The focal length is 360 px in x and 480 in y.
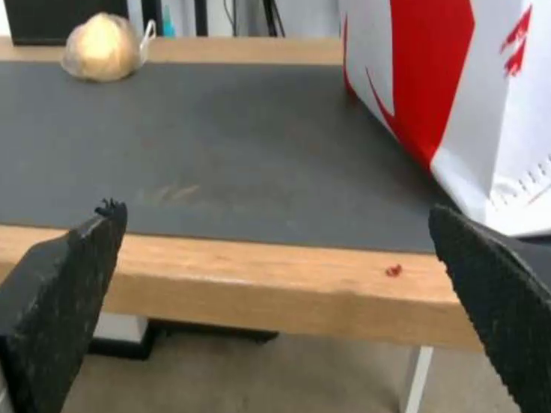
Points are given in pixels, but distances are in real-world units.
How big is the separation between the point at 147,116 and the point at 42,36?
507mm

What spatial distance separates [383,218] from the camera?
233 millimetres

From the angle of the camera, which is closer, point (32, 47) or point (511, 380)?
point (511, 380)

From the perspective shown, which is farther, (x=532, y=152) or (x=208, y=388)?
(x=208, y=388)

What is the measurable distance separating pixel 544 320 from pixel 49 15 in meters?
0.850

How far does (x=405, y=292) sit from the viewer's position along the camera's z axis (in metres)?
0.182

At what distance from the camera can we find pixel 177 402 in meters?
1.056

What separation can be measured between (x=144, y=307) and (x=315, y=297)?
92 millimetres

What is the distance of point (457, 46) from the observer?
0.208 metres

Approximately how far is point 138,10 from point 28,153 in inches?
30.78

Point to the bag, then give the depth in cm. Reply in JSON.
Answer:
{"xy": [489, 72], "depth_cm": 19.8}

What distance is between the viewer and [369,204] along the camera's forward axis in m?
0.245

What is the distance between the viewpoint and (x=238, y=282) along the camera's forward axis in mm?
184

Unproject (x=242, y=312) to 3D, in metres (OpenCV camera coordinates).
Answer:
(-0.018, 0.041, 0.189)

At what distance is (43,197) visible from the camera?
244 millimetres

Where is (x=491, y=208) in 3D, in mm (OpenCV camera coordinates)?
(120, 1, 211)

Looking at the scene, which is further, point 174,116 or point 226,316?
point 174,116

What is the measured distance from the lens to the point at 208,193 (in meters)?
0.252
